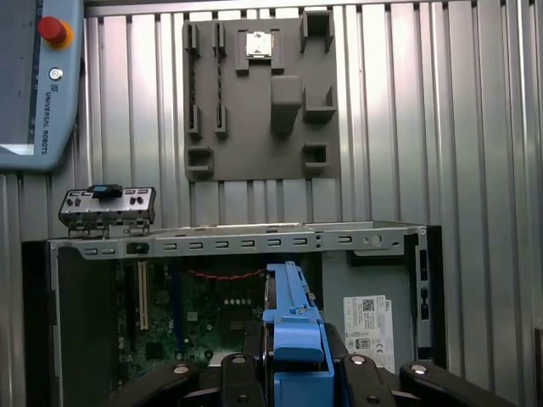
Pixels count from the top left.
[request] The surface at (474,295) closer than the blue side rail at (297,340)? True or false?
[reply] false
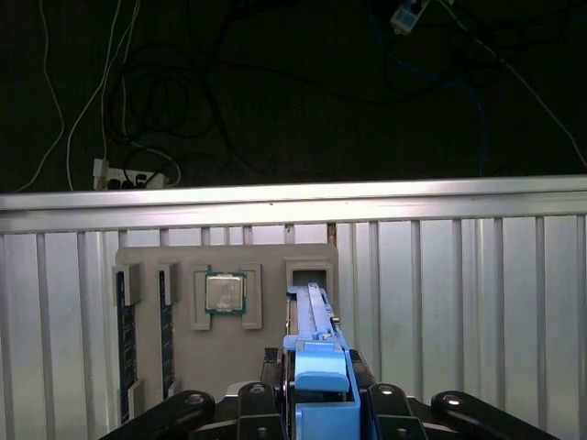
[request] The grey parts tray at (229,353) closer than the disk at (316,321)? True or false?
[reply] false
